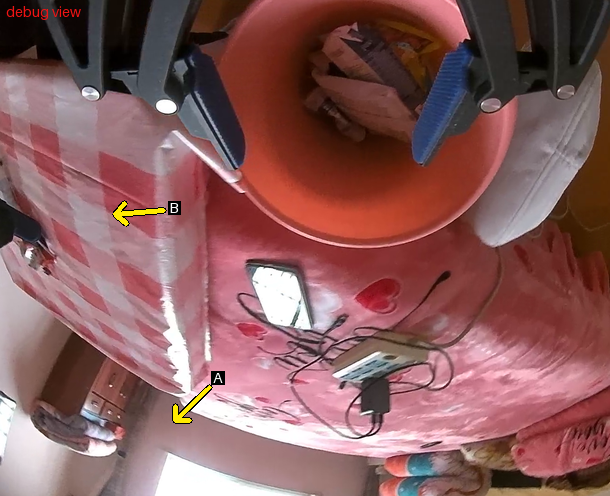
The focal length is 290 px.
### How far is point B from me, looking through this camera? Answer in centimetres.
about 18.3 centimeters

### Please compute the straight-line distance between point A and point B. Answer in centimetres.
about 270.4 centimeters

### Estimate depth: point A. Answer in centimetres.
about 207.7 centimeters

